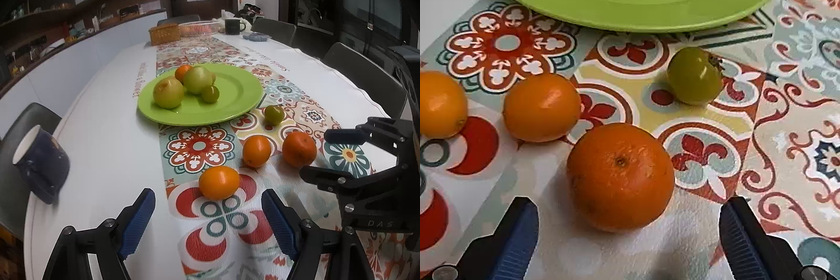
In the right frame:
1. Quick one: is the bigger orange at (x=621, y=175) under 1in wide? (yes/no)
No.
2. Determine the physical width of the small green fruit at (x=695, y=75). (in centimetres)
About 2.8cm.
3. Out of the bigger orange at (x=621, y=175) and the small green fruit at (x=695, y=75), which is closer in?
The bigger orange.
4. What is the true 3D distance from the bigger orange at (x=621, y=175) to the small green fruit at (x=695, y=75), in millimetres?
About 71mm.
